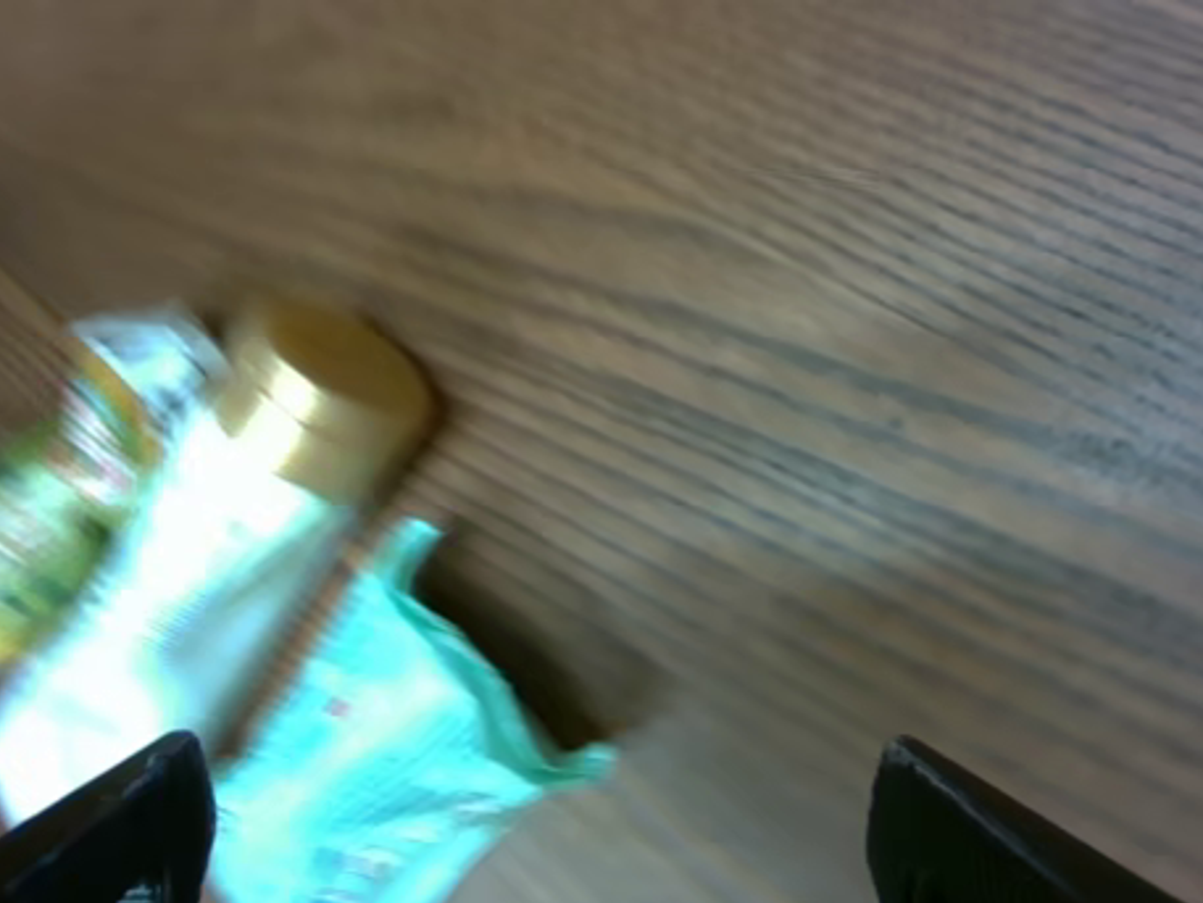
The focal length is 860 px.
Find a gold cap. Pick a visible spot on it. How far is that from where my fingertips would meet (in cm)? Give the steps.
Where the fingertips would meet: at (532, 783), depth ≈ 9.5 cm
Gold cap: at (322, 396), depth ≈ 19.2 cm
Forward = object depth − fingertip depth = 19.2 − 9.5 = 9.7 cm
Right of the fingertips ≈ -4.7 cm
Down from the fingertips ≈ -5.1 cm
Distance = √(forward² + right² + down²) = √(9.7² + (-4.7)² + (-5.1)²) = 11.9 cm
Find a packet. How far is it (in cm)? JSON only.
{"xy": [393, 767], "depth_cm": 19.8}
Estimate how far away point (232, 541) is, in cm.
20.4
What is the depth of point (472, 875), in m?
0.23
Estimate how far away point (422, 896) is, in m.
0.22
